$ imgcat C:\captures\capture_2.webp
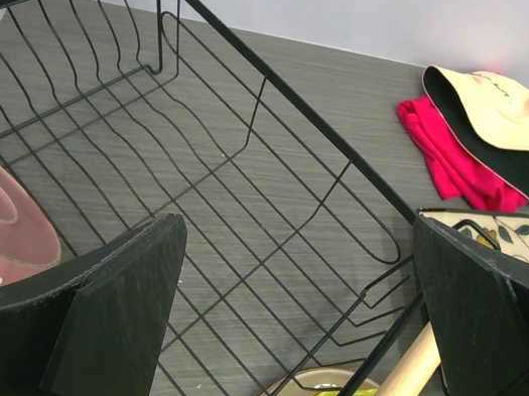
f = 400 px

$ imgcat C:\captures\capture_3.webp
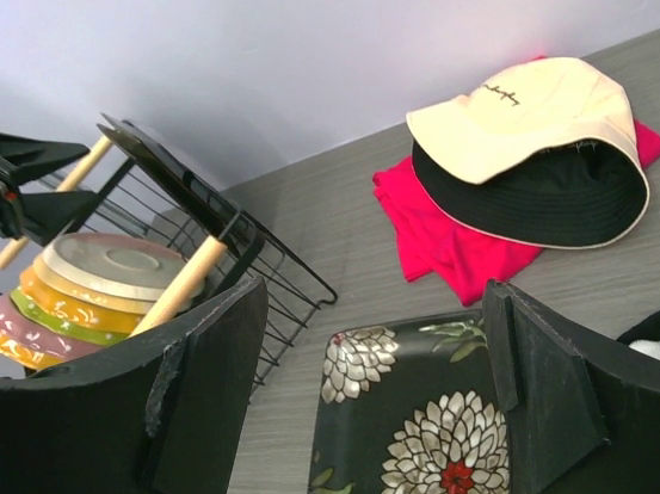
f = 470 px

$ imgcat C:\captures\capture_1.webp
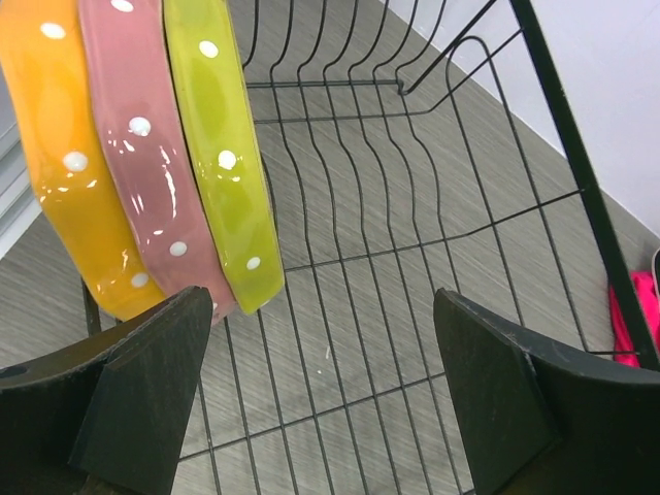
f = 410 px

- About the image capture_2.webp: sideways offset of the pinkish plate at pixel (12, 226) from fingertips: Left by 22.8 centimeters.
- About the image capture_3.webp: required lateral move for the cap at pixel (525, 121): Right.
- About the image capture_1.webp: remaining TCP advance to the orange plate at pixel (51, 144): 3.2 centimeters.
